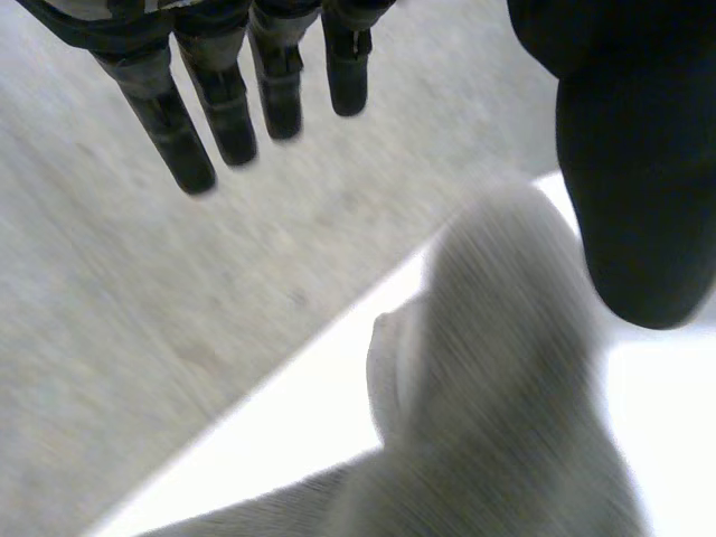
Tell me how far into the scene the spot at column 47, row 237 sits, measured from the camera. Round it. Somewhere near 57 cm.
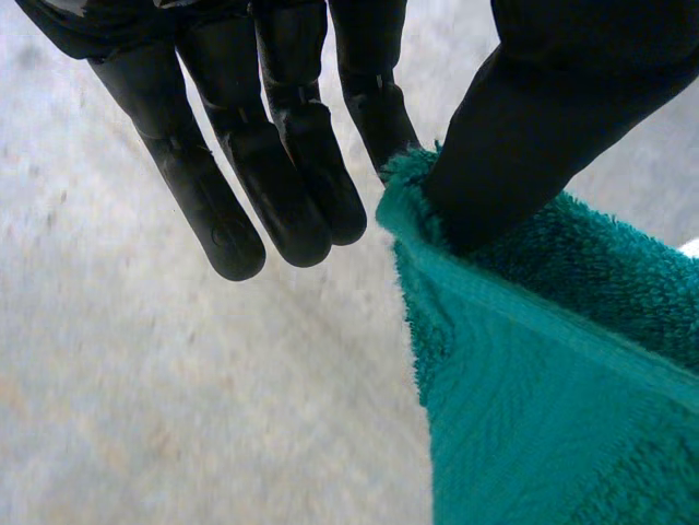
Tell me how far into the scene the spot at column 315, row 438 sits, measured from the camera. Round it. Somewhere near 62 cm.
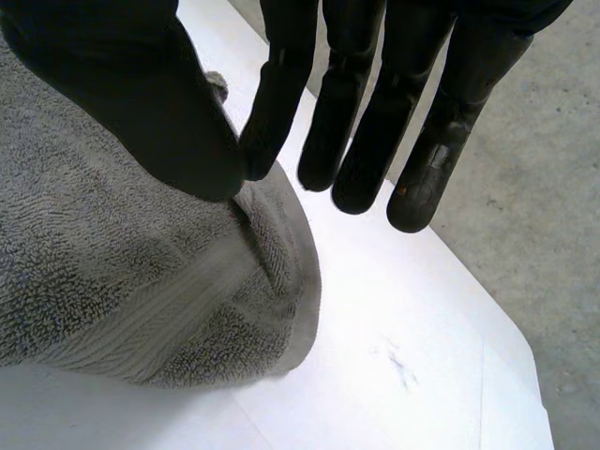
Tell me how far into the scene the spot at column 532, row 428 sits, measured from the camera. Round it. Somewhere near 43 cm.
